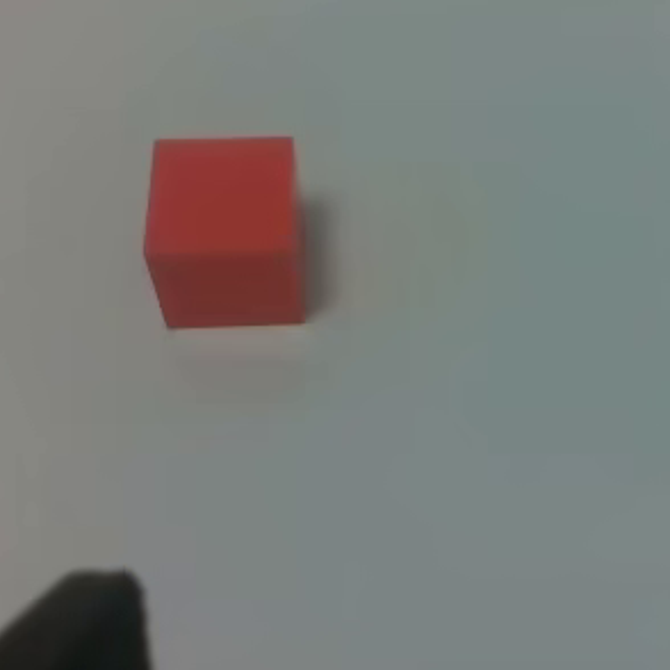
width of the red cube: 1.7 inches.
